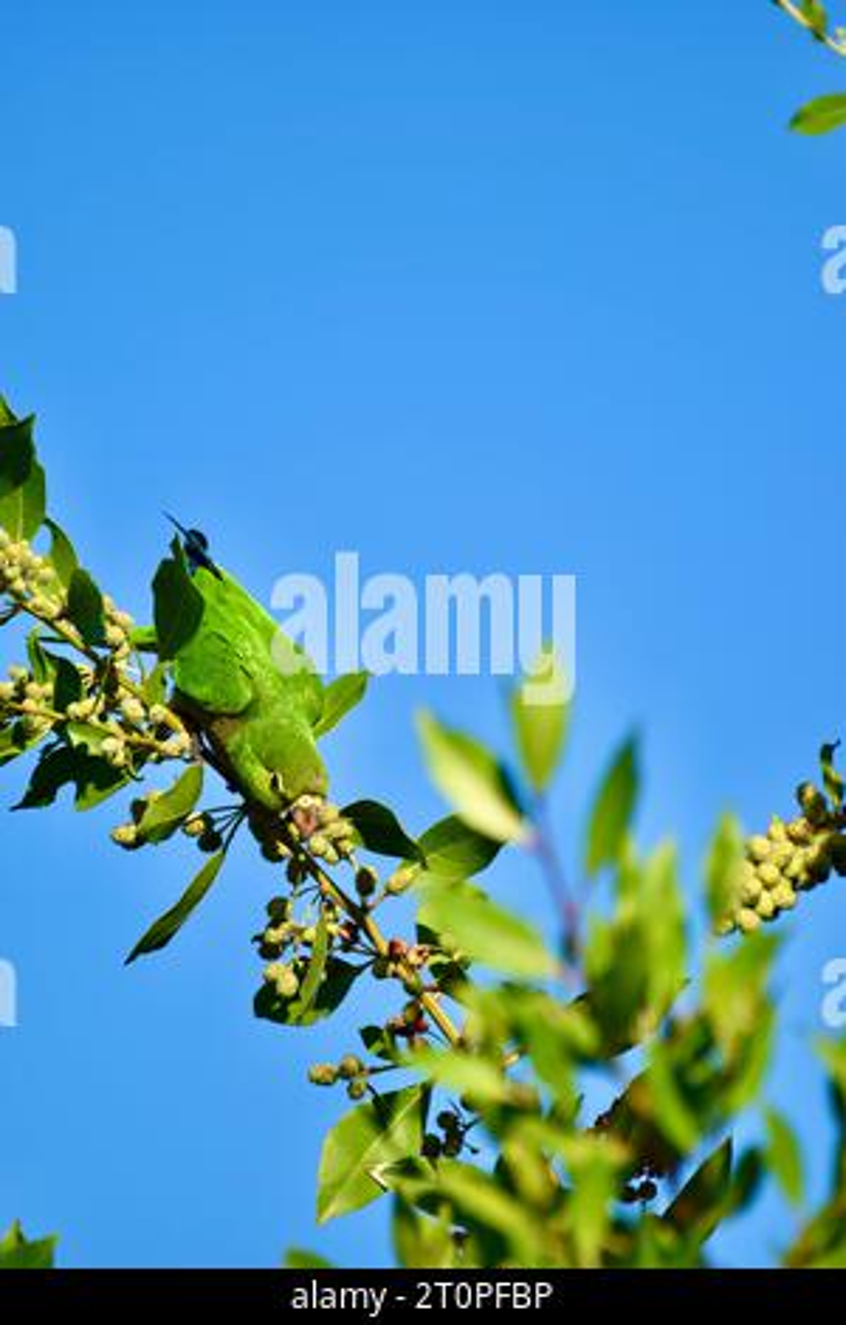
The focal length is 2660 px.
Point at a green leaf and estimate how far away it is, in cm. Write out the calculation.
Position in the image: (540, 720)
Opposite edges: (537, 790), (545, 649)
Size in pixels = √((545 - 537)² + (790 - 649)²) = 141 px
Actual size ≈ 5.5 cm
Distance from the camera = focal length × actual size / size in pixels = 2660 × 5.5 / 141 = 103.8 cm
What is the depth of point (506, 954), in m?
1.052
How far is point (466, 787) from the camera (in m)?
1.038
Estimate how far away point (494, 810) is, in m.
1.038
